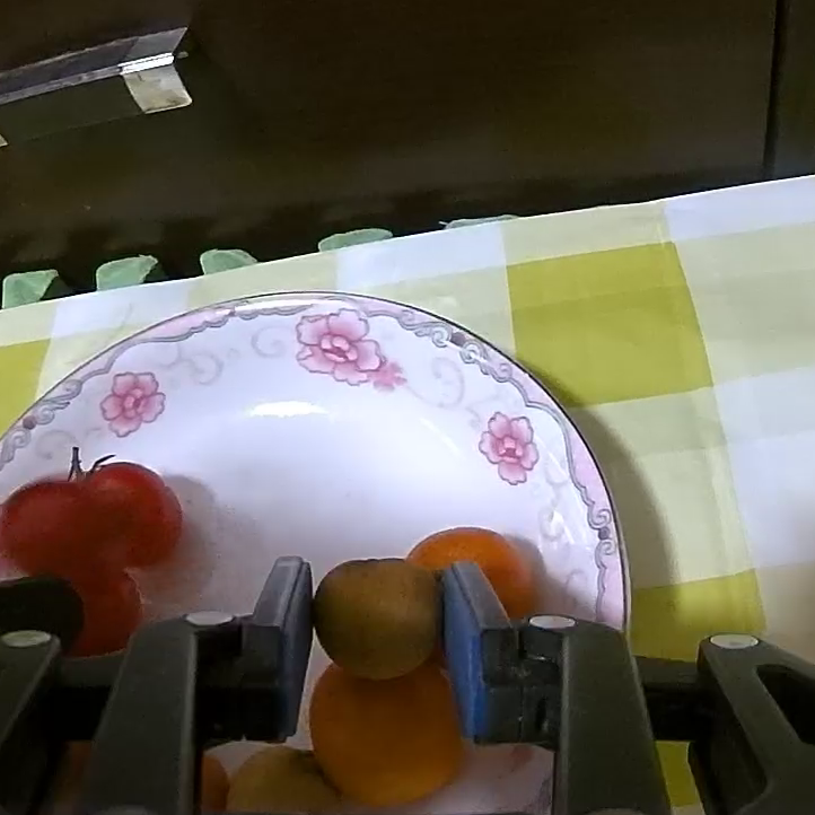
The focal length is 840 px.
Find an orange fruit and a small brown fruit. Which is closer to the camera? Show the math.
Orange fruit: at (385, 737), depth ≈ 15.9 cm
Small brown fruit: at (376, 618), depth ≈ 13.6 cm
Compare the depths: 13.6 < 15.9
Answer: small brown fruit
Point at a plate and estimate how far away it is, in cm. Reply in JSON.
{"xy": [361, 345], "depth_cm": 23.3}
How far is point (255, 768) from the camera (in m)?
0.165
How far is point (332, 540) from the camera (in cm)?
21.9
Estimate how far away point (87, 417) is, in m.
0.240
